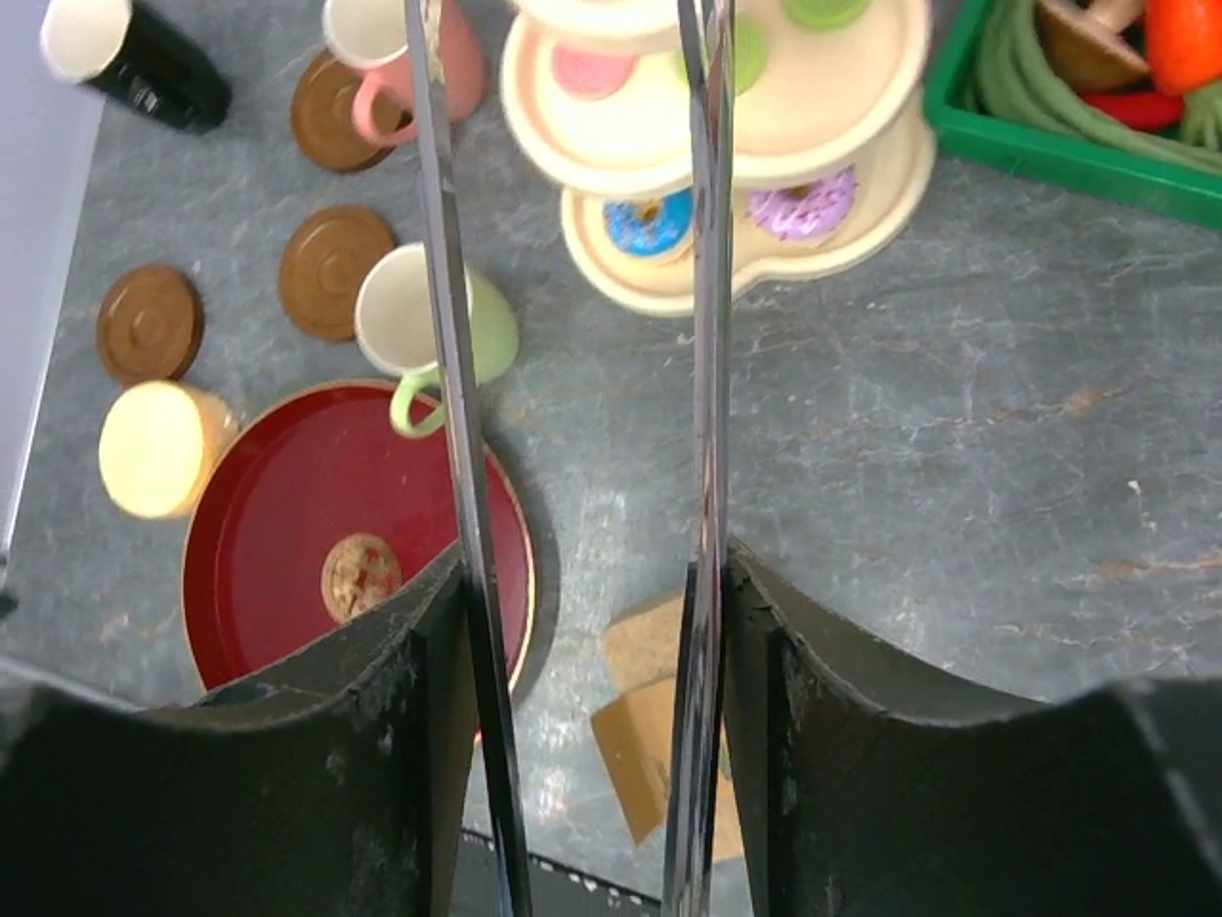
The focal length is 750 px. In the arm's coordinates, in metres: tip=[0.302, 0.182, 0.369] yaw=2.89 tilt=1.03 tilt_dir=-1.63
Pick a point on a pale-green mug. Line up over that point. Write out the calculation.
Pale-green mug: pixel (396, 339)
Spot straight below the gripper: (763, 548)
Offset right in the image ≈ -0.226 m
Offset up in the image ≈ 0.138 m
Image right, in the arm's axes = (cos(yaw), sin(yaw)) = (cos(2.89), sin(2.89)) = (-0.969, 0.249)
Image up, in the arm's axes = (-sin(yaw), cos(yaw)) = (-0.249, -0.969)
Move = offset right × image right + offset up × image up = -0.226 × (-0.969, 0.249) + 0.138 × (-0.249, -0.969) = (0.185, -0.190) m
Target = tip + move = (0.302, 0.182) + (0.185, -0.190) = (0.487, -0.008) m
Distance to move = √(0.185² + (-0.190)²) = 0.265 m
Lined up before moving (within 0.02 m)? 0.265 ≥ 0.02, so no
